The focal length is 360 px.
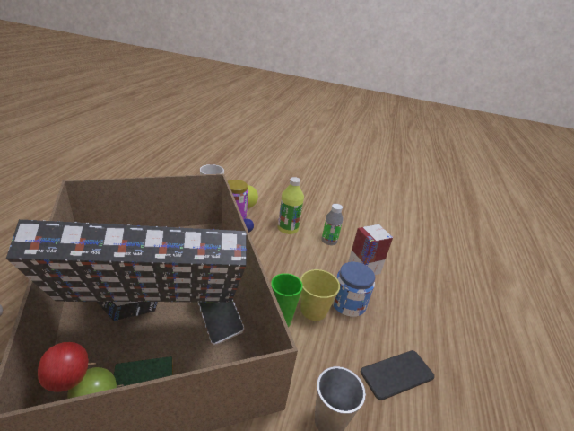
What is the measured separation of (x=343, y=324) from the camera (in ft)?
2.71

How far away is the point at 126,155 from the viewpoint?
140.9 centimetres

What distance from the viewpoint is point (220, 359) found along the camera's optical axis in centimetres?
71.0

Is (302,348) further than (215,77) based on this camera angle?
No

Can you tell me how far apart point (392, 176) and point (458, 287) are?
675mm

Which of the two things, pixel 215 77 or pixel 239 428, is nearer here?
pixel 239 428

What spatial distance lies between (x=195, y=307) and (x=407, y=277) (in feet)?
1.90

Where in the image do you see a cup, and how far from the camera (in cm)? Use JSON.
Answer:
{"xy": [287, 287], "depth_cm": 79.4}

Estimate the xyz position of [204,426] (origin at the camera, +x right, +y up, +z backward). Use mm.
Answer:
(-135, -345, -586)

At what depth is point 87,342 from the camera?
27.81 inches

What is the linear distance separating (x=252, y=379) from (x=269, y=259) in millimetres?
455

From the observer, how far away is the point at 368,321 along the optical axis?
84.6 cm

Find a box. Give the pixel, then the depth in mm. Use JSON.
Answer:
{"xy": [128, 261], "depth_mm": 493}

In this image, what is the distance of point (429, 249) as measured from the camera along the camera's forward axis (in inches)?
44.27

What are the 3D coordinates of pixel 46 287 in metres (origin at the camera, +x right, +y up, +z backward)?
(-0.382, -0.114, -0.566)

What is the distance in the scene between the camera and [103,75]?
231.7 centimetres

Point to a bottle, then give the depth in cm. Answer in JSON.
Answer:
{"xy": [291, 207], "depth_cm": 104.8}

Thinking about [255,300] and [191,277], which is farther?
[255,300]

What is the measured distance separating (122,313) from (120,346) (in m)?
0.06

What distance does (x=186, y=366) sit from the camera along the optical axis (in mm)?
689
